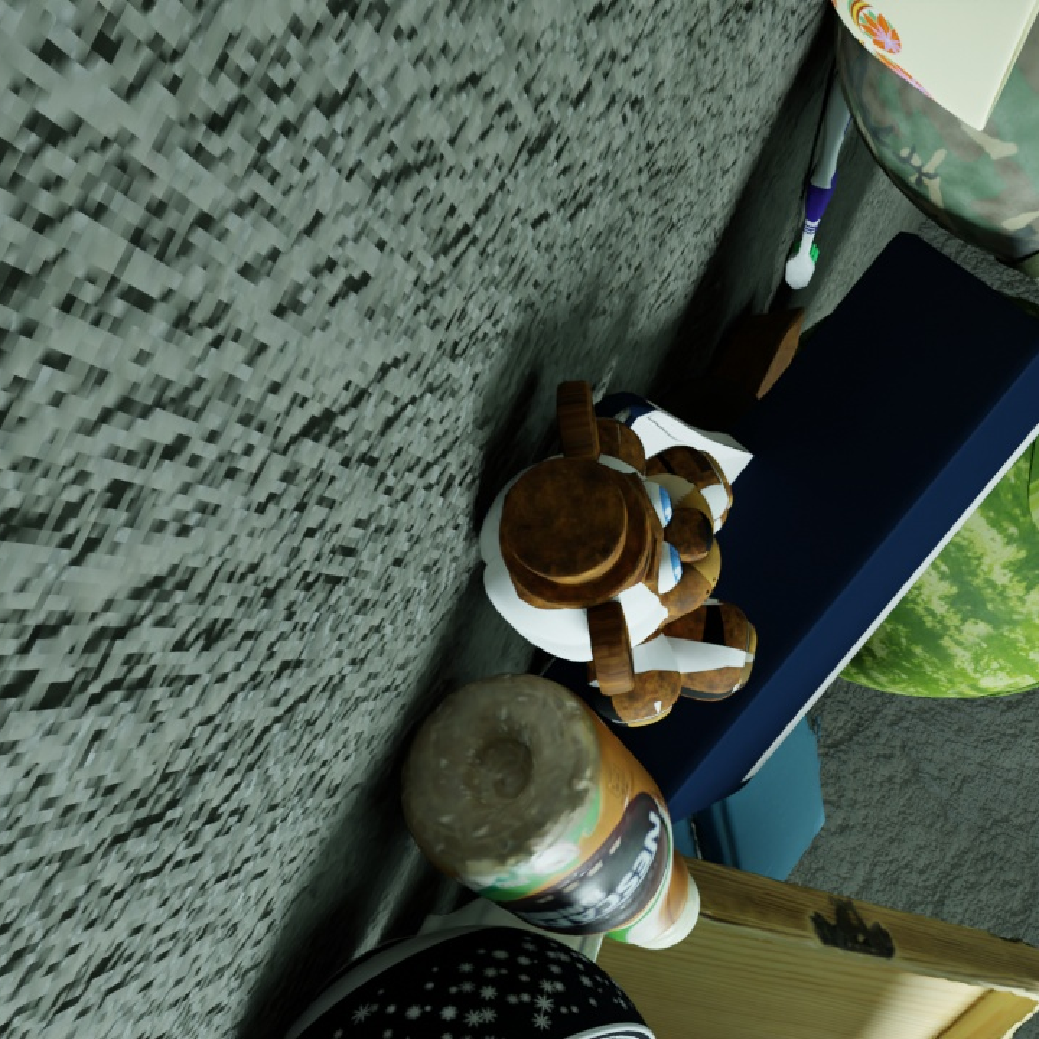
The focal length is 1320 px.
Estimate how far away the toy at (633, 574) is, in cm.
34.8
